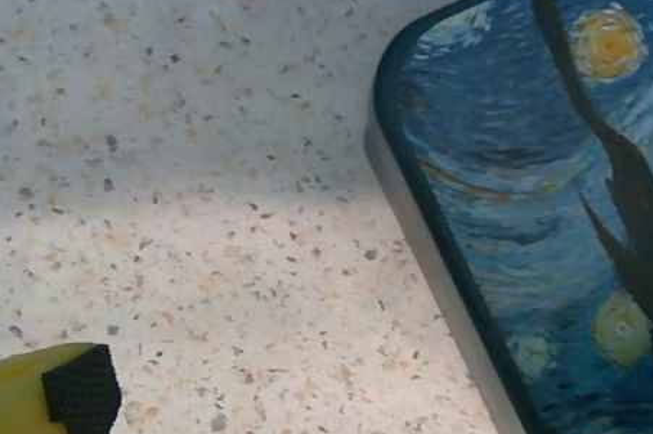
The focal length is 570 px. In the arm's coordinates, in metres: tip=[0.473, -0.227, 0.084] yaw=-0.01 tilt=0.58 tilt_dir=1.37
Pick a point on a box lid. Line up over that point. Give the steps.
Box lid: pixel (643, 155)
Where the gripper would land: (361, 311)
Error right in the image: about 0.049 m
Error up in the image: about 0.037 m
Image right, in the arm's axes = (cos(yaw), sin(yaw)) = (cos(-0.01), sin(-0.01)) = (1.000, -0.010)
Image up, in the arm's axes = (-sin(yaw), cos(yaw)) = (0.010, 1.000)
Move = error right * image right + error up * image up = 0.049 * (1.000, -0.010) + 0.037 * (0.010, 1.000) = (0.049, 0.037) m
Target = tip + move = (0.473, -0.227) + (0.049, 0.037) = (0.522, -0.190) m
Distance to move = sqrt(0.049^2 + 0.037^2) = 0.061 m
Lined up before moving (within 0.02 m)? 0.061 >= 0.02, so no
